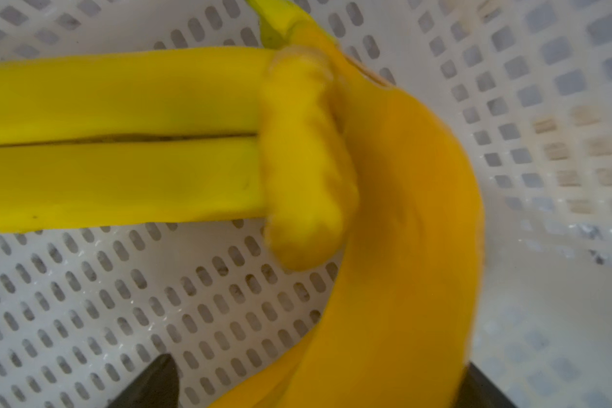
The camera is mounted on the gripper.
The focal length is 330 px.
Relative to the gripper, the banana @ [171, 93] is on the left.
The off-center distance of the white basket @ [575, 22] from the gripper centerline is 0.069m right.
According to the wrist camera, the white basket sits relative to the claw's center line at 0.085m up.
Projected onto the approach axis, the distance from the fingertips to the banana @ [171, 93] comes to 0.043m.
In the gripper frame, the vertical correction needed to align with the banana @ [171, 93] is 0.066m up.
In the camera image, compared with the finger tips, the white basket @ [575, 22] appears higher.
